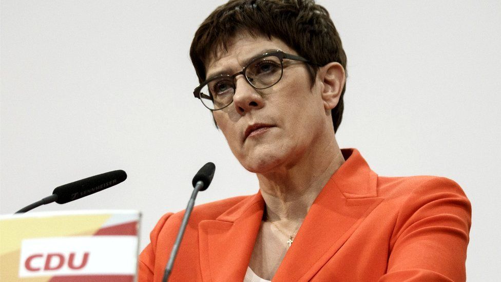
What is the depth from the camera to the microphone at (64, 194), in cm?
361.3
